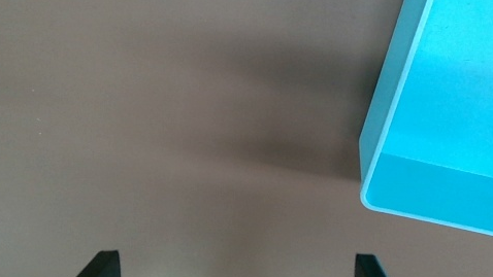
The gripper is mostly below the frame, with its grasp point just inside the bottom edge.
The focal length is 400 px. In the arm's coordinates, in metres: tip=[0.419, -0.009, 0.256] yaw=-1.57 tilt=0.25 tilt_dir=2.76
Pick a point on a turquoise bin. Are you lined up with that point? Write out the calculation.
Turquoise bin: at (477, 142)
Where the gripper would land: (277, 92)
Offset right in the picture ≈ 0.204 m
Offset up in the picture ≈ -0.051 m
Picture right, in the arm's axes = (cos(yaw), sin(yaw)) = (cos(-1.57), sin(-1.57)) = (0.001, -1.000)
Picture up, in the arm's axes = (-sin(yaw), cos(yaw)) = (1.000, 0.001)
Move = offset right * picture right + offset up * picture up = 0.204 * (0.001, -1.000) + (-0.051) * (1.000, 0.001) = (-0.051, -0.204) m
Goal = tip + move = (0.419, -0.009) + (-0.051, -0.204) = (0.368, -0.213) m
Length of the move = sqrt((-0.051)^2 + (-0.204)^2) = 0.210 m
Lined up (within 0.02 m)? 0.210 >= 0.02, so no
